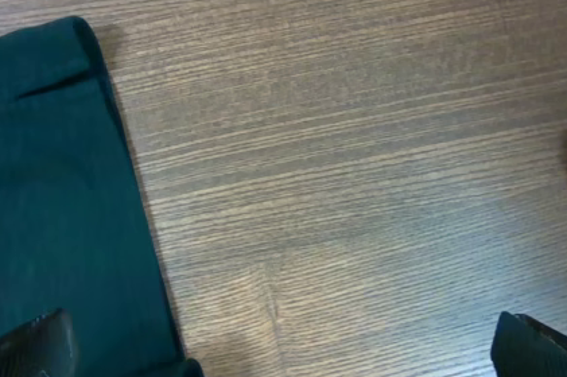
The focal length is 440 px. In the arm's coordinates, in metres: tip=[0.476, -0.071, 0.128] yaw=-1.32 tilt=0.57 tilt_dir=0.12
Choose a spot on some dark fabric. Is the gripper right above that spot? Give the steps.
Dark fabric: at (10, 238)
Spot straight below the gripper: (273, 274)
Error right in the picture ~ -0.135 m
Error up in the picture ~ 0.017 m
Picture right, in the arm's axes = (cos(yaw), sin(yaw)) = (cos(-1.32), sin(-1.32)) = (0.248, -0.969)
Picture up, in the arm's axes = (-sin(yaw), cos(yaw)) = (0.969, 0.248)
Move = error right * picture right + error up * picture up = -0.135 * (0.248, -0.969) + 0.017 * (0.969, 0.248) = (-0.017, 0.135) m
Goal = tip + move = (0.476, -0.071) + (-0.017, 0.135) = (0.459, 0.064) m
Distance to move = sqrt((-0.017)**2 + 0.135**2) = 0.136 m
Lined up (within 0.02 m)? 0.136 >= 0.02, so no
